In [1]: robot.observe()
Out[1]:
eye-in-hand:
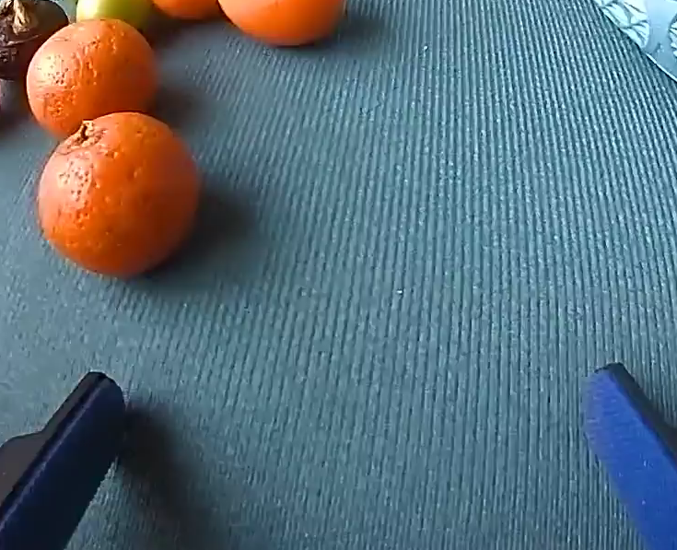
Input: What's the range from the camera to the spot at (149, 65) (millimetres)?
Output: 155 mm
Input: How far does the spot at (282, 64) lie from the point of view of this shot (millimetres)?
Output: 173 mm
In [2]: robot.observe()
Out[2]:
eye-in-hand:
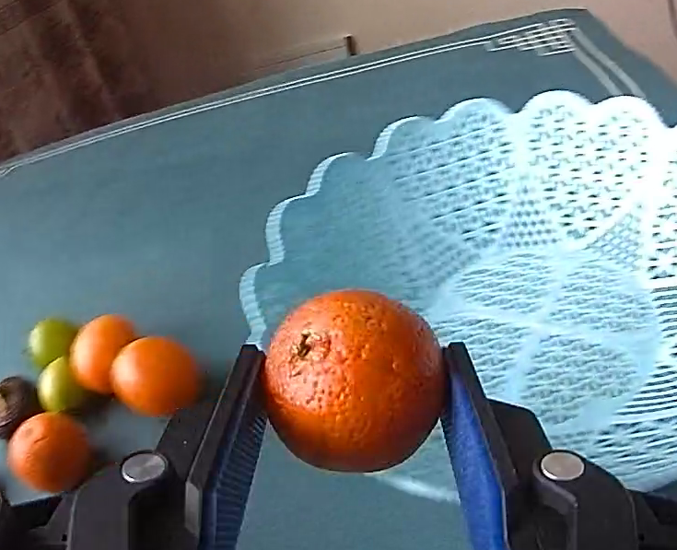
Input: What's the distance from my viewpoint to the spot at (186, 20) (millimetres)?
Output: 1412 mm
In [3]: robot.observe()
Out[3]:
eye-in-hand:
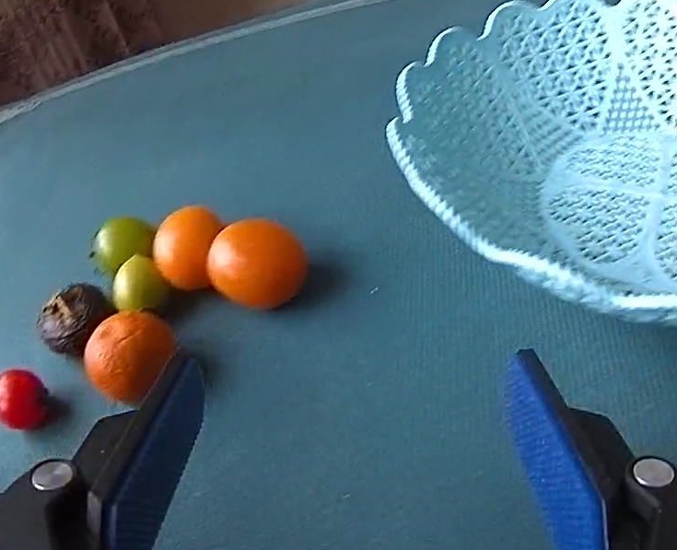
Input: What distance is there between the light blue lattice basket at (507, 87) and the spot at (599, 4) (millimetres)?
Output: 74 mm
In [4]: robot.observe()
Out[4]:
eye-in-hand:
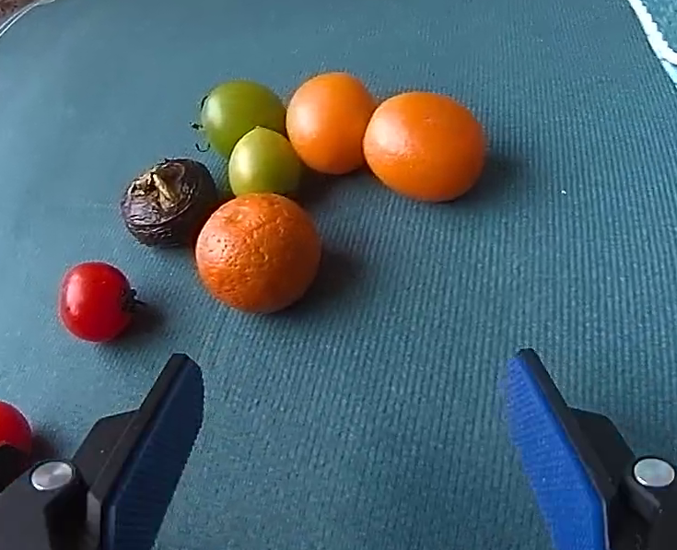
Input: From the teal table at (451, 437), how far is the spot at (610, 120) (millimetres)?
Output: 139 mm
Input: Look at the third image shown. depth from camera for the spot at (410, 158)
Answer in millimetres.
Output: 187 mm
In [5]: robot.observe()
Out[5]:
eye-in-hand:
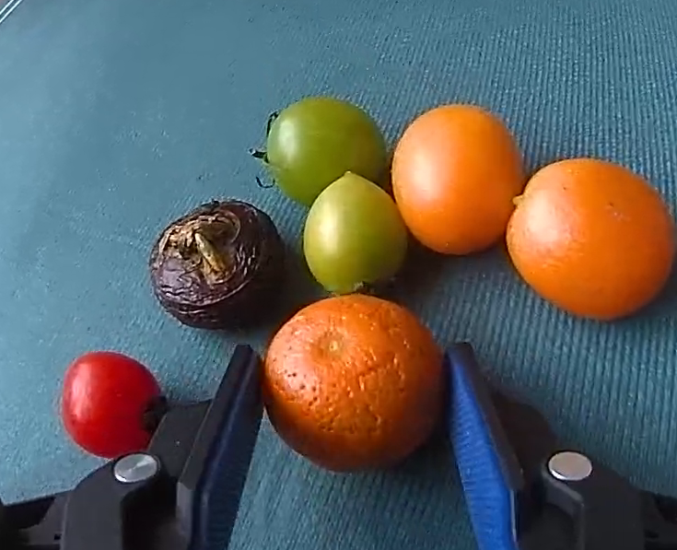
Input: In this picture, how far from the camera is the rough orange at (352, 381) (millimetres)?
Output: 110 mm
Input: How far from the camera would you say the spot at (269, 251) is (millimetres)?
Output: 154 mm
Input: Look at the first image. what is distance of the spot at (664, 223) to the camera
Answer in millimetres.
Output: 128 mm
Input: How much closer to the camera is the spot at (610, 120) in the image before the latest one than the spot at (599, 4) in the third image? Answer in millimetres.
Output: 51 mm
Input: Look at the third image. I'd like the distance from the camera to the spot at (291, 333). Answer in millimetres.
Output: 234 mm
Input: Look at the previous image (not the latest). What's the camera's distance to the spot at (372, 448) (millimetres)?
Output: 151 mm
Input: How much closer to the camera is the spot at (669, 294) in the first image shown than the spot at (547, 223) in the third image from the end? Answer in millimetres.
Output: 106 mm
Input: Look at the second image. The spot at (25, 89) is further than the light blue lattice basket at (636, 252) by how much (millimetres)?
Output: 688 mm
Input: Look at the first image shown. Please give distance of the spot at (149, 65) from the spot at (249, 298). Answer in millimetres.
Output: 80 mm
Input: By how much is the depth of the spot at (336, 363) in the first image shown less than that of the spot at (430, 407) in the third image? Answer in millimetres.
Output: 70 mm
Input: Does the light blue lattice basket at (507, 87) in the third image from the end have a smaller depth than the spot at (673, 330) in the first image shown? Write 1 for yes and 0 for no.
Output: 0
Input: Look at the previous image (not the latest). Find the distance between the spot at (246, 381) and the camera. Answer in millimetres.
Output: 175 mm
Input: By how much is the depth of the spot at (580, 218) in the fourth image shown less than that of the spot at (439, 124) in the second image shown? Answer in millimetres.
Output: 103 mm
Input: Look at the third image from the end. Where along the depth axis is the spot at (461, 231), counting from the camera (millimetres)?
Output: 158 mm
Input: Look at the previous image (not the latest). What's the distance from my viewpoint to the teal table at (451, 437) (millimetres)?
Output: 147 mm
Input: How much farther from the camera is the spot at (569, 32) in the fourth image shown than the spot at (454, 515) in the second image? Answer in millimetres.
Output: 53 mm
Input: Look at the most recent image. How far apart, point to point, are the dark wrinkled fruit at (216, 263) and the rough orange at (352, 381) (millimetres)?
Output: 56 mm
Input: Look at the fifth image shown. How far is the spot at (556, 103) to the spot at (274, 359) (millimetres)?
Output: 133 mm
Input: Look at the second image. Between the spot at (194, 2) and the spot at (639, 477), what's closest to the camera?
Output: the spot at (639, 477)
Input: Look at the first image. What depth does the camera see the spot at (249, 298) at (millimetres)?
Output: 132 mm
